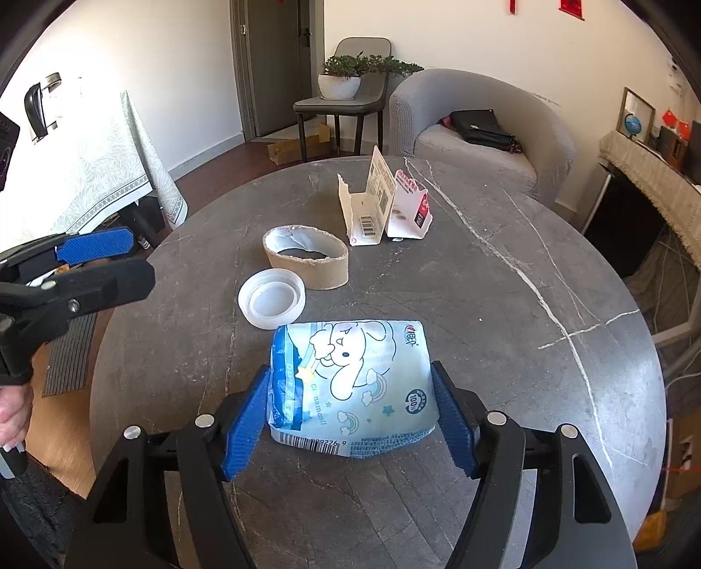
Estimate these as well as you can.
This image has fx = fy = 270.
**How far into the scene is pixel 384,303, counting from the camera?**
0.162 m.

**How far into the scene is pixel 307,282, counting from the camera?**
0.165 m.

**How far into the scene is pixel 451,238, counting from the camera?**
0.205 m.

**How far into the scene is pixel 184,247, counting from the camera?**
0.202 m.

